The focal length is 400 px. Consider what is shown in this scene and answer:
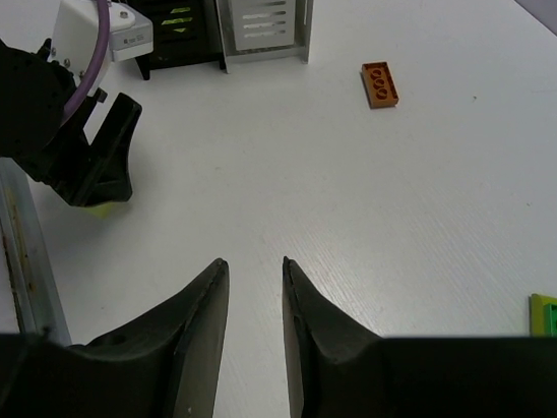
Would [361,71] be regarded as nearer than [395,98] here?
No

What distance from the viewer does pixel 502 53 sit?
1.768ft

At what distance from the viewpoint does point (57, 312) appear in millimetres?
385

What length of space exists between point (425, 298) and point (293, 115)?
260 millimetres

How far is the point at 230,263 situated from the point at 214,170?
0.379 ft

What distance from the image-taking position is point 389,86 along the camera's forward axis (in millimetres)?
503

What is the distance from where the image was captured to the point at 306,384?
57mm

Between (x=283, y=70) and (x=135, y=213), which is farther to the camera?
(x=283, y=70)

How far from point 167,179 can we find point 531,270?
396mm

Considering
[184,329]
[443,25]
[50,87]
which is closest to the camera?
[184,329]

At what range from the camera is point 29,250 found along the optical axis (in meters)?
0.419

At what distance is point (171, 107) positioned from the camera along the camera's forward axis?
50.2 centimetres

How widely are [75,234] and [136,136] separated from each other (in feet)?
0.450

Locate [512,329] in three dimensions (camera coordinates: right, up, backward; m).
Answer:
(0.222, -0.114, -0.373)

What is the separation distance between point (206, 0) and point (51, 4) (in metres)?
0.304

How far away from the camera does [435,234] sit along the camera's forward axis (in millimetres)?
419

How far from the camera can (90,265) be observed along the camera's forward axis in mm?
405

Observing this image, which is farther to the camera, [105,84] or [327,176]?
[105,84]

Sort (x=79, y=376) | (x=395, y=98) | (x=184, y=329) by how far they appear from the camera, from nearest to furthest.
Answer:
(x=79, y=376) < (x=184, y=329) < (x=395, y=98)

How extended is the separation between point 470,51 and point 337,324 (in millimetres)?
567

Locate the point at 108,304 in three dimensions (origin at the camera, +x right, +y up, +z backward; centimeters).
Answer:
(-16.8, -9.5, -38.6)

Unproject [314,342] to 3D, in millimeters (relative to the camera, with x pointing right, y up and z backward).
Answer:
(7, -25, -74)

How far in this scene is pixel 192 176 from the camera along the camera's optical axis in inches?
17.88
